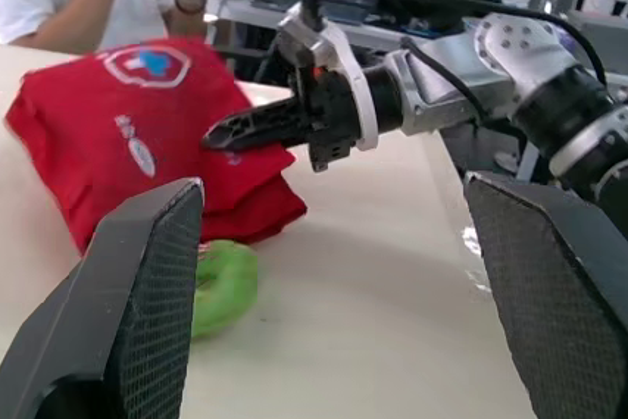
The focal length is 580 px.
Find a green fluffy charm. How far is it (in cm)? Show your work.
Position in the image: (227, 271)
Opposite edges: (223, 327), (230, 241)
Apparent span = √((230 - 223)² + (327 - 241)²) = 86 px
True span ≈ 5.0 cm
Distance = focal length · true span / apparent span = 580 · 5.0 / 86 = 33.7 cm
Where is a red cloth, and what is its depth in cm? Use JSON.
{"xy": [112, 124], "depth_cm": 37.4}
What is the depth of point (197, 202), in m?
0.103
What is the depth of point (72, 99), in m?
0.384
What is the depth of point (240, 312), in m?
0.313
